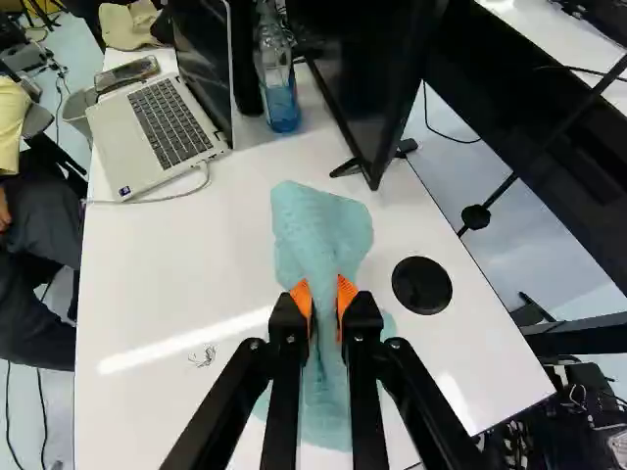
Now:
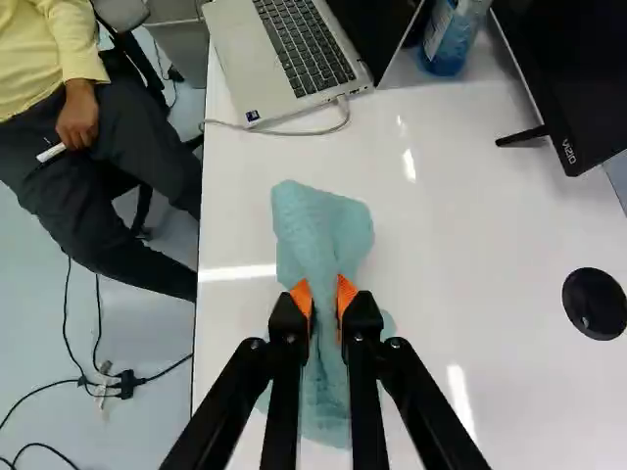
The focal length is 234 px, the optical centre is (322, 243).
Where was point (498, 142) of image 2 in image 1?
[331, 174]
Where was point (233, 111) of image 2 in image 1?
[108, 189]
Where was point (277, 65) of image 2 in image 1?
[147, 146]
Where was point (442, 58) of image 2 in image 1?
[276, 120]
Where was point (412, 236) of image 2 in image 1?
[265, 263]
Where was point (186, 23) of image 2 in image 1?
hidden
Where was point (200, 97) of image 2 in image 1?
hidden
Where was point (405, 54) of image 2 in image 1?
[254, 121]
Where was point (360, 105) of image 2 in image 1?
[218, 166]
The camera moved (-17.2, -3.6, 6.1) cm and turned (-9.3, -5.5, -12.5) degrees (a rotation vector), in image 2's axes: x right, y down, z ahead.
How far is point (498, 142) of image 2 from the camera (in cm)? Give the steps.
Same point in image 1: (331, 174)
Lens distortion: small
Corrected for the turn = (331, 174) rotated by (9.3, 5.5, 12.5) degrees = (375, 136)
Parallax in x = 375 - 498 = -123 px
Pixels from centre = 375 - 322 = 53 px
Depth = (focal length · move right - pixels from centre · move ahead) / parallax = (234 · (-17.2) - 53 · 6.1) / (-123) = (-4024.8 - 323.3) / (-123) = -4348.1 / (-123) = 35.4 cm
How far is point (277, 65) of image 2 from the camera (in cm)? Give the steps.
Same point in image 1: (147, 146)
Lens distortion: small
Corrected for the turn = (147, 146) rotated by (9.3, 5.5, 12.5) degrees = (194, 70)
Parallax in x = 194 - 277 = -83 px
Pixels from centre = 194 - 322 = -128 px
Depth = (focal length · move right - pixels from centre · move ahead) / parallax = (234 · (-17.2) - (-128) · 6.1) / (-83) = (-4024.8 - (-780.8)) / (-83) = -3244 / (-83) = 39.1 cm
